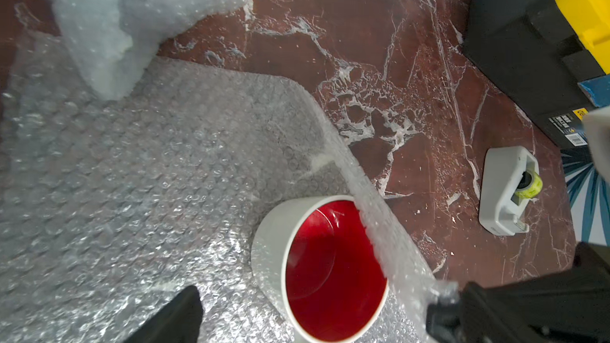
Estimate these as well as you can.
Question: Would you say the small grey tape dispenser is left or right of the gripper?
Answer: right

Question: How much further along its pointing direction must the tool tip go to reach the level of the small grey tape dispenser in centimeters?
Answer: 23.3cm

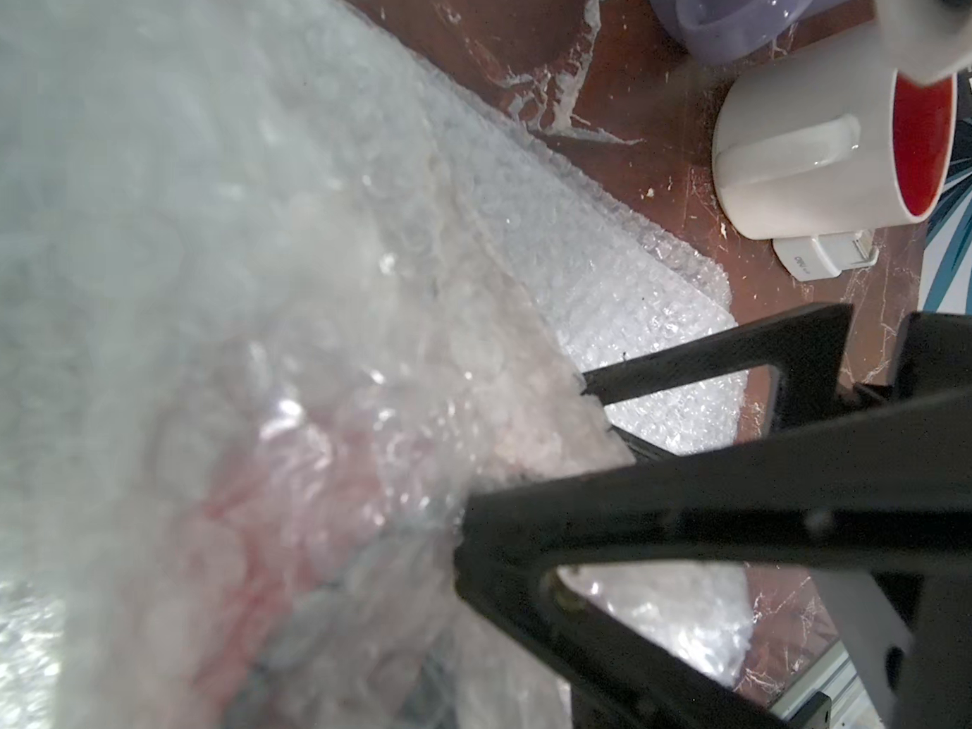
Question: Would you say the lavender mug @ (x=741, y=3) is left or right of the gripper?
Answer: right

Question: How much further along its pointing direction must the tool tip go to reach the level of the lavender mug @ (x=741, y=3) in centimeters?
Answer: 14.0cm

